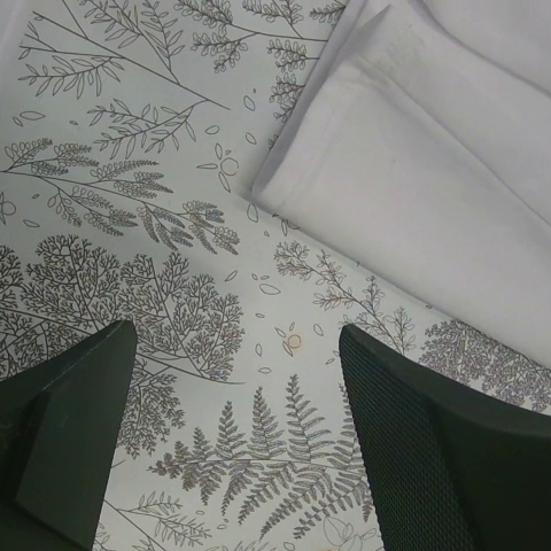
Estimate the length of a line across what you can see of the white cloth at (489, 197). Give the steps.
Actual span ~ 12.6 cm
Edges: (427, 301), (550, 98)
Span in the image = sqrt((550 - 427)**2 + (301 - 98)**2) = 237 px
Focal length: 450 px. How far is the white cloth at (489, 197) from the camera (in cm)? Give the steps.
Depth = focal length * actual span / span in the image = 450 * 12.6 / 237 = 23.9 cm
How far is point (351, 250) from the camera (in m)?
0.230
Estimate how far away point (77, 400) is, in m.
0.100
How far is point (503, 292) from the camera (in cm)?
25.8
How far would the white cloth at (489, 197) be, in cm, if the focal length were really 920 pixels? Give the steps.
Depth = focal length * actual span / span in the image = 920 * 12.6 / 237 = 48.9 cm
